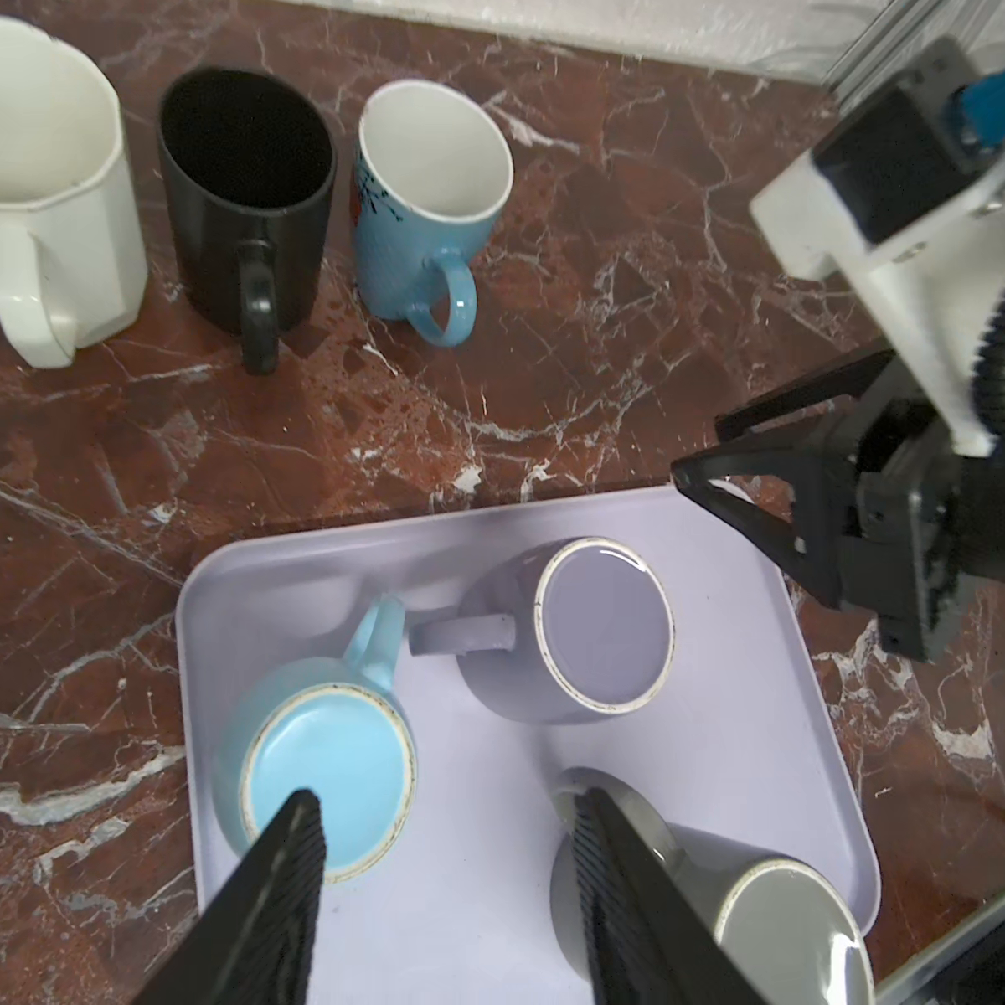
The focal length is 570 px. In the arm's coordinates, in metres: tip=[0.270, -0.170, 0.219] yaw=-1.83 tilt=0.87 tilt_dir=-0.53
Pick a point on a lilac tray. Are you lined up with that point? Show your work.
Lilac tray: at (438, 926)
Going straight down, the gripper lands at: (347, 779)
Offset right in the picture: about 0.065 m
Offset up in the picture: about -0.070 m
Picture right, in the arm's axes = (cos(yaw), sin(yaw)) = (cos(-1.83), sin(-1.83)) = (-0.256, -0.967)
Picture up, in the arm's axes = (-sin(yaw), cos(yaw)) = (0.967, -0.256)
Move = offset right * picture right + offset up * picture up = 0.065 * (-0.256, -0.967) + (-0.070) * (0.967, -0.256) = (-0.084, -0.045) m
Goal = tip + move = (0.270, -0.170) + (-0.084, -0.045) = (0.186, -0.215) m
Length of the move = sqrt((-0.084)^2 + (-0.045)^2) = 0.095 m
Lined up (within 0.02 m)? 0.095 >= 0.02, so no
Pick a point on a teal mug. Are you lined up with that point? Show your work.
Teal mug: at (315, 734)
Going straight down, the gripper lands at: (347, 779)
Offset right in the picture: about -0.012 m
Offset up in the picture: about 0.013 m
Picture right, in the arm's axes = (cos(yaw), sin(yaw)) = (cos(-1.83), sin(-1.83)) = (-0.256, -0.967)
Picture up, in the arm's axes = (-sin(yaw), cos(yaw)) = (0.967, -0.256)
Move = offset right * picture right + offset up * picture up = -0.012 * (-0.256, -0.967) + 0.013 * (0.967, -0.256) = (0.016, 0.008) m
Goal = tip + move = (0.270, -0.170) + (0.016, 0.008) = (0.286, -0.162) m
Length of the move = sqrt(0.016^2 + 0.008^2) = 0.018 m
Lined up (within 0.02 m)? 0.018 < 0.02, so yes
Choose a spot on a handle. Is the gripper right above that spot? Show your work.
Handle: at (13, 249)
Going straight down, the gripper lands at: (347, 779)
Offset right in the picture: about -0.133 m
Offset up in the picture: about 0.170 m
Picture right, in the arm's axes = (cos(yaw), sin(yaw)) = (cos(-1.83), sin(-1.83)) = (-0.256, -0.967)
Picture up, in the arm's axes = (-sin(yaw), cos(yaw)) = (0.967, -0.256)
Move = offset right * picture right + offset up * picture up = -0.133 * (-0.256, -0.967) + 0.170 * (0.967, -0.256) = (0.198, 0.085) m
Goal = tip + move = (0.270, -0.170) + (0.198, 0.085) = (0.468, -0.085) m
Length of the move = sqrt(0.198^2 + 0.085^2) = 0.215 m
Lined up (within 0.02 m)? 0.215 >= 0.02, so no
